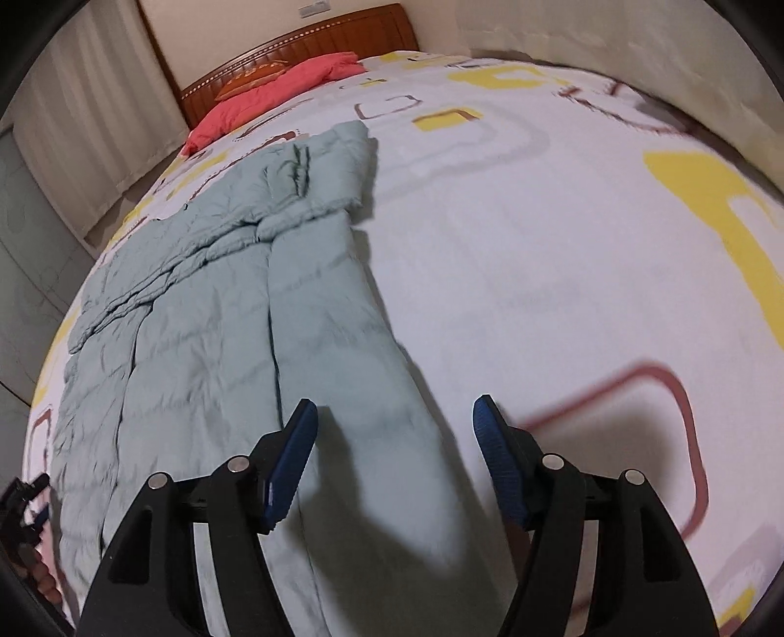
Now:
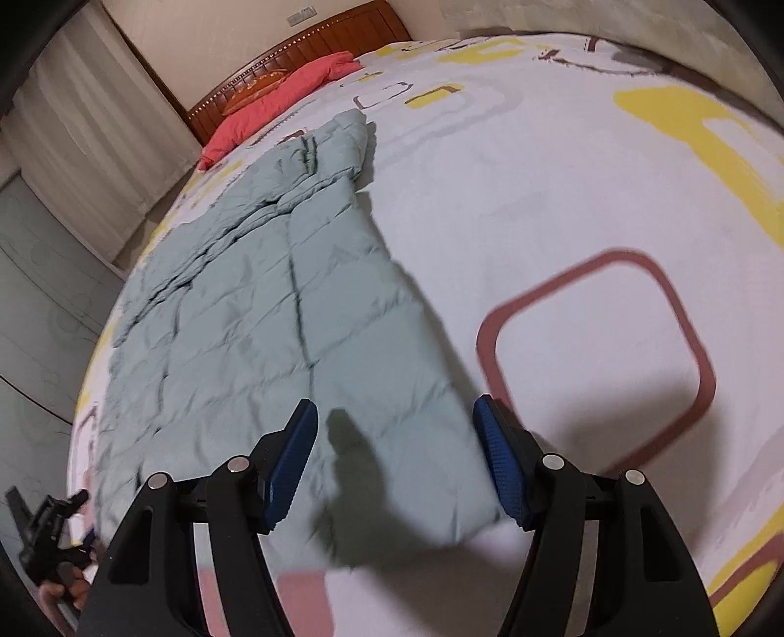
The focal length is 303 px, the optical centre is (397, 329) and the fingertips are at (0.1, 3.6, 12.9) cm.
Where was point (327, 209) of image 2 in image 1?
[318, 253]
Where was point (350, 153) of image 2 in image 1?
[349, 178]
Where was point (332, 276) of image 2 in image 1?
[321, 355]
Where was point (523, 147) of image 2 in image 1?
[555, 210]
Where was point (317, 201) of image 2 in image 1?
[306, 236]
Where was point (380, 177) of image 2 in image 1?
[383, 214]
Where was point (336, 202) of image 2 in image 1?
[329, 246]
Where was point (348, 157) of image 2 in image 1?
[346, 184]
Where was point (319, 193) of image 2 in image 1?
[308, 226]
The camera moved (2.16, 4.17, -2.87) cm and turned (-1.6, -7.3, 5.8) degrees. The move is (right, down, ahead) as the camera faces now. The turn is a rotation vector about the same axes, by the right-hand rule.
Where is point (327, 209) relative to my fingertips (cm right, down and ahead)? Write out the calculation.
In image 1: (318, 253)
Lens distortion: too large to triangulate
Depth ~ 21.0 cm
Right of the camera ~ -5.2 cm
Down from the camera ~ -9.0 cm
Offset = (right, down, depth) - fingertips = (-5.2, -9.0, 21.0) - (0.1, 3.6, 12.9) = (-5.3, -12.6, 8.1) cm
Would the fingertips close on that exact spot? no
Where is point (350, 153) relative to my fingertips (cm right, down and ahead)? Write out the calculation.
In image 1: (349, 178)
Lens distortion: large, but it has little effect on this depth
Without the rotation = (349, 178) rotated by (1.6, 7.3, -5.8) degrees = (372, 173)
Disparity in x = 372 - 350 = 22 px
Pixels from centre = 372 - 397 = -25 px
Depth = (focal length * move right - pixels from centre * move ahead) / disparity = (303 * 2.16 - (-25) * (-2.87)) / 22 = (654.48 - 71.75) / 22 = 582.73 / 22 = 26.5 cm
Right of the camera ~ -4.7 cm
Down from the camera ~ -17.8 cm
Offset = (right, down, depth) - fingertips = (-4.7, -17.8, 26.5) - (0.1, 3.6, 12.9) = (-4.8, -21.4, 13.6) cm
Would the fingertips close on that exact spot? no
